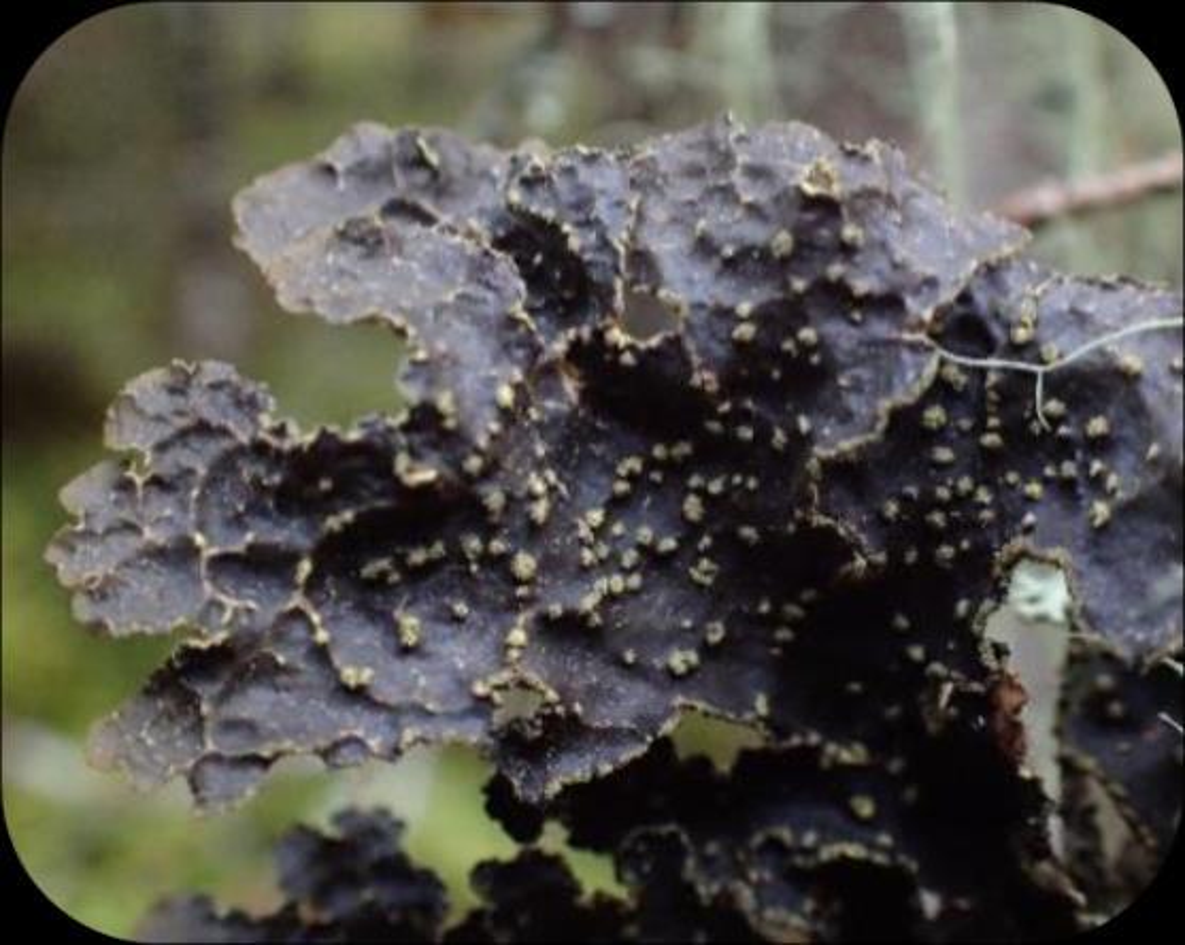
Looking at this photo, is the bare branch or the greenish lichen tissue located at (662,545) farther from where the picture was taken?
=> The bare branch
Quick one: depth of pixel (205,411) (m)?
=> Roughly 0.152 m
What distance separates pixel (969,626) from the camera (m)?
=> Roughly 0.155 m
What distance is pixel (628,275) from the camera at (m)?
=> Roughly 0.151 m
